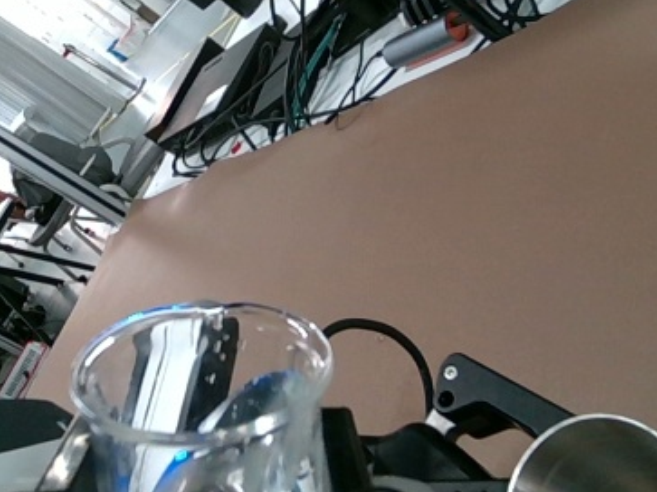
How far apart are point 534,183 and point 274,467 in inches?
15.04

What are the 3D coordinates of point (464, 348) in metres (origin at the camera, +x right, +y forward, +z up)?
(0.082, 0.448, -0.062)

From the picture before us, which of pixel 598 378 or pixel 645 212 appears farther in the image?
pixel 645 212

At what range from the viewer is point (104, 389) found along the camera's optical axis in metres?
0.151

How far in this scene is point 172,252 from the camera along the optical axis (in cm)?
96.3

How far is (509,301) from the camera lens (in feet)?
1.439

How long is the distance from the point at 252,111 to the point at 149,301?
0.302 m

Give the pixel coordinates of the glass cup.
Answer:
[207,454]

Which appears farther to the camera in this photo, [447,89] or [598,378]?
[447,89]

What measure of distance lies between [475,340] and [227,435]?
0.336 m

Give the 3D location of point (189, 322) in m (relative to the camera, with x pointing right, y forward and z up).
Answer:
(-0.033, 0.167, -0.018)

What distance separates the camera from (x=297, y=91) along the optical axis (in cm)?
86.9

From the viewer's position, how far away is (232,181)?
92.9 centimetres

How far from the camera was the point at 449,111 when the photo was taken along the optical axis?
0.606 meters

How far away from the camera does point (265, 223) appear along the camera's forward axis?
78.2 cm

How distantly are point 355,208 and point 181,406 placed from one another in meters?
0.490

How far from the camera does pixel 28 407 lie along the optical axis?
0.318 m

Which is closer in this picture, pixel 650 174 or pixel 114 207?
pixel 650 174
